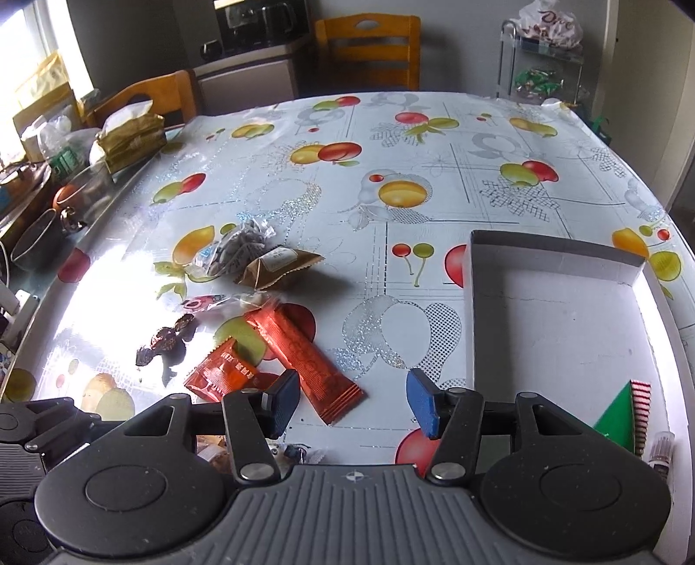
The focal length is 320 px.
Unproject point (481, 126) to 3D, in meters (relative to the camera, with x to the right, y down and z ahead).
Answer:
(0.210, -0.281, 0.451)

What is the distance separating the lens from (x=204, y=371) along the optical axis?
0.220 metres

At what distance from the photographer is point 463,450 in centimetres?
6.4

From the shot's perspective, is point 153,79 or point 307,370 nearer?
point 307,370

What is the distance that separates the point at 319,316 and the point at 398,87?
1.289 m

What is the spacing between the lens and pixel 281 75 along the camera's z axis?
0.954m

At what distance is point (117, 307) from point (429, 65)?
1.479 m

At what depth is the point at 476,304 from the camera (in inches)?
9.60

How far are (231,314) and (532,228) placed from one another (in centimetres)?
30.7

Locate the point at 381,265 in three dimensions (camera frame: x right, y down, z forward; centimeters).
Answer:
(2.4, -2.9, 28.7)

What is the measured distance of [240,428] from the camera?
71 millimetres

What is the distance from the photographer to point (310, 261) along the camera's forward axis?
26.6 cm

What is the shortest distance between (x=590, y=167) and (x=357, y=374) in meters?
0.453

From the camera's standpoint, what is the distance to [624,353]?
0.653 feet

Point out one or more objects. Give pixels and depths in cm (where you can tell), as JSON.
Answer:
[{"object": "tissue pack", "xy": [130, 139], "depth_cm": 47.2}, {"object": "long orange bar", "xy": [304, 354], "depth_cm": 22.8}, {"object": "green packet", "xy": [621, 417]}, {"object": "metal rack", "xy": [538, 65], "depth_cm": 94.6}, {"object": "small tube", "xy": [660, 450]}, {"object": "white box", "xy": [556, 304], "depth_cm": 23.6}]

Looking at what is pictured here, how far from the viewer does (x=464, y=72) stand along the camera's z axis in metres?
1.137

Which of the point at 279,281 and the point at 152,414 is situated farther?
the point at 279,281

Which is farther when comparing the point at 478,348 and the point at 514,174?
the point at 514,174
